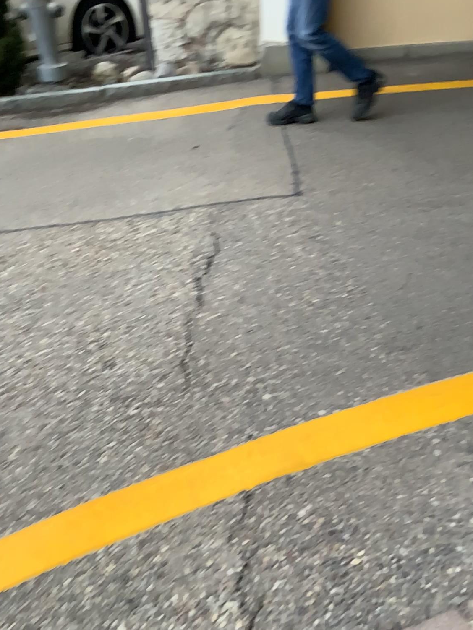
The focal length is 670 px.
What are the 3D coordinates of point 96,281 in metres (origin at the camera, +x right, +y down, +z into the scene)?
(-0.56, -0.13, 2.67)

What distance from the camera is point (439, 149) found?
3.49 m

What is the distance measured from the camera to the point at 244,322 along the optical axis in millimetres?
2295

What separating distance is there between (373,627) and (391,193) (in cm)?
214

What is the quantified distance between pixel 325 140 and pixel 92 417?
235cm

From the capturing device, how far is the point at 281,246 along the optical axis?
8.90 feet

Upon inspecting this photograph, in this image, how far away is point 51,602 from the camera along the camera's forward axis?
147 centimetres

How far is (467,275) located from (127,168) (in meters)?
2.12

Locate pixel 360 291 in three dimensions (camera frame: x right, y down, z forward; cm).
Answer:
(44, -9, 238)

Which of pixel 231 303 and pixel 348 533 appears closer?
pixel 348 533

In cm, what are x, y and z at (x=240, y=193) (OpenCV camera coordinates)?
(2, -59, 323)

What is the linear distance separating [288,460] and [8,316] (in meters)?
1.33

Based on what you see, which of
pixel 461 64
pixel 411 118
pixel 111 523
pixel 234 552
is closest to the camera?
pixel 234 552

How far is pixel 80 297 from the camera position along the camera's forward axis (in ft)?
8.47

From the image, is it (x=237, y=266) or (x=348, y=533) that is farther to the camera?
(x=237, y=266)

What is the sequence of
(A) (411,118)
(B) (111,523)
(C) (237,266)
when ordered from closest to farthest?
(B) (111,523) < (C) (237,266) < (A) (411,118)

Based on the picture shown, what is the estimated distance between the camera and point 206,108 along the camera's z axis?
15.0 feet

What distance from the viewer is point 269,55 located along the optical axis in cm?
489

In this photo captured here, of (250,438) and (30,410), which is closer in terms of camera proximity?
(250,438)

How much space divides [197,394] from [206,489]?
38cm

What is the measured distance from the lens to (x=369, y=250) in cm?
263

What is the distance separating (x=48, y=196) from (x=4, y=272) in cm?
84

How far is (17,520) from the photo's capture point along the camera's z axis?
5.51 ft
